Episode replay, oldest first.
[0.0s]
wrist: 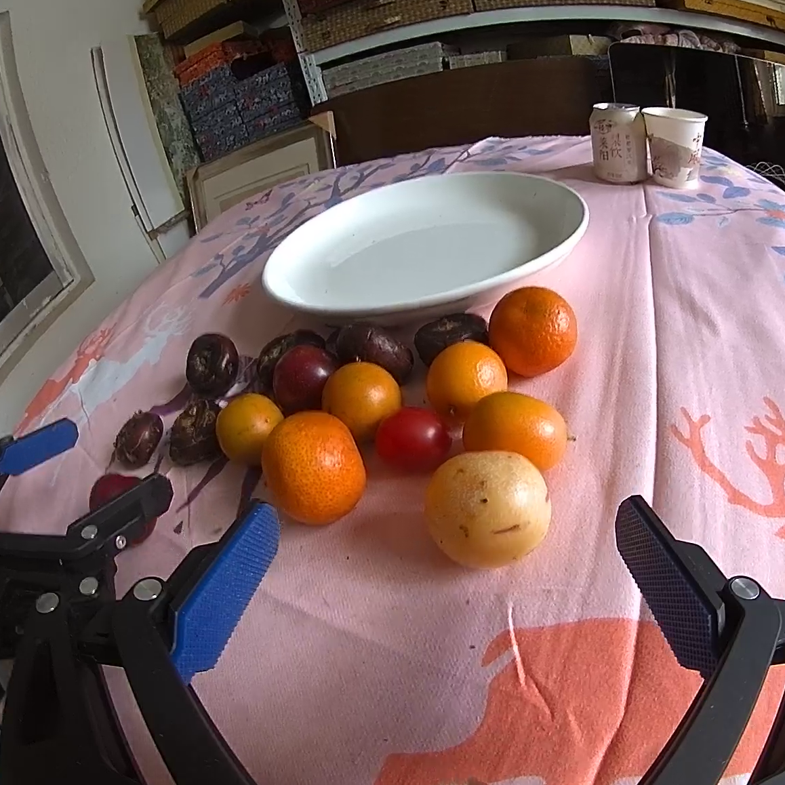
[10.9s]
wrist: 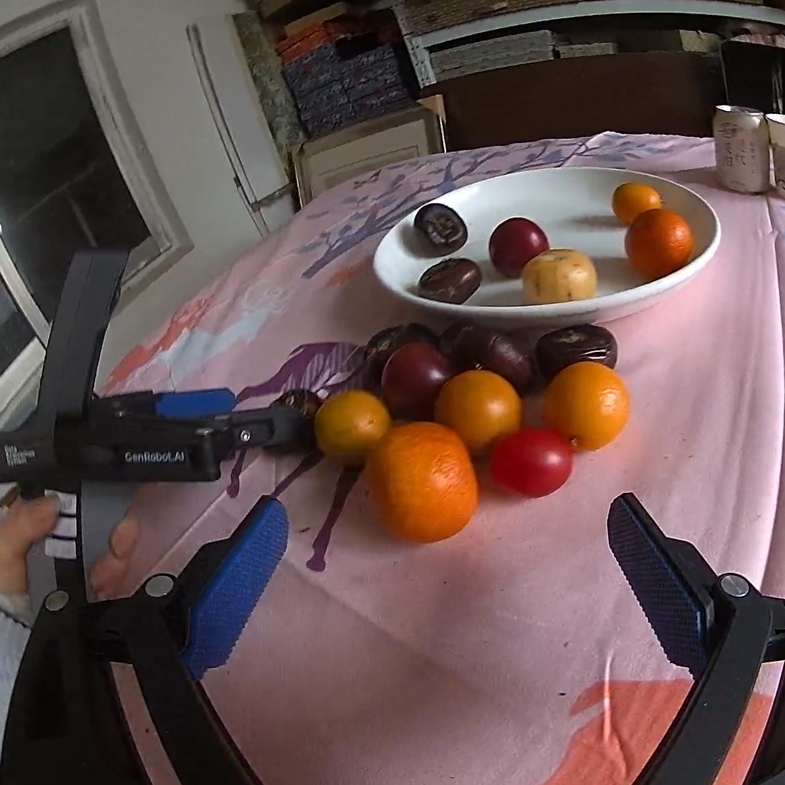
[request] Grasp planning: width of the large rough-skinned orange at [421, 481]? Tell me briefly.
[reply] Just about 3.8 centimetres.
